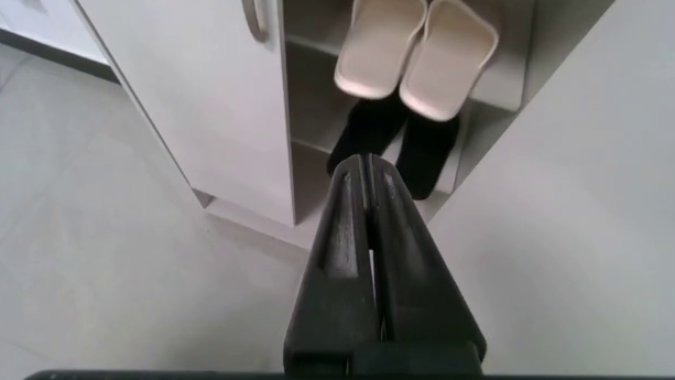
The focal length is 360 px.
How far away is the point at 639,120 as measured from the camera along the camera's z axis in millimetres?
276

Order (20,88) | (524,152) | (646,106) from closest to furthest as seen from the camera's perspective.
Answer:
(646,106) → (524,152) → (20,88)

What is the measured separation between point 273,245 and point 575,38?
82.5 cm

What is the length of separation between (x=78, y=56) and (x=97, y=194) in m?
0.45

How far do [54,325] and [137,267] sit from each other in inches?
8.83

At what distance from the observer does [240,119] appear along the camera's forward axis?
1.789 ft

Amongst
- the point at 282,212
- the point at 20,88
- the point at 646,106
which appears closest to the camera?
the point at 646,106

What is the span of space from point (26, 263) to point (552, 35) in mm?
1239

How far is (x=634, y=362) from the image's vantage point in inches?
13.31

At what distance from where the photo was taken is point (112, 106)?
113.9 centimetres

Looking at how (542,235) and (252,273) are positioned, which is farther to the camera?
(252,273)

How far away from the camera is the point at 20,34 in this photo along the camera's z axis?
1.14m

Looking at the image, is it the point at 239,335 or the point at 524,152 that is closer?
the point at 524,152

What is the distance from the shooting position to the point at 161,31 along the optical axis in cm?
43.9

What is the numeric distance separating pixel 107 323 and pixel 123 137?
0.53 m

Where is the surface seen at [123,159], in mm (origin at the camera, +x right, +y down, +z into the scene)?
(-629, -91, 1069)

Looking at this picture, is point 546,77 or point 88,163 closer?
point 546,77

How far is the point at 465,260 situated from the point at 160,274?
773 millimetres

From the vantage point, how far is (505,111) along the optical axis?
18.81 inches

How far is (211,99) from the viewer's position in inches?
20.68

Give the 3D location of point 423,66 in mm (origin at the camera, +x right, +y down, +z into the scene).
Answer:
(107, -154, 449)

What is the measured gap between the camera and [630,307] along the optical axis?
12.84 inches

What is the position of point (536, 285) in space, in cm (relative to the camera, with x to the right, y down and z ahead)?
(23.7, 11.4, 43.1)
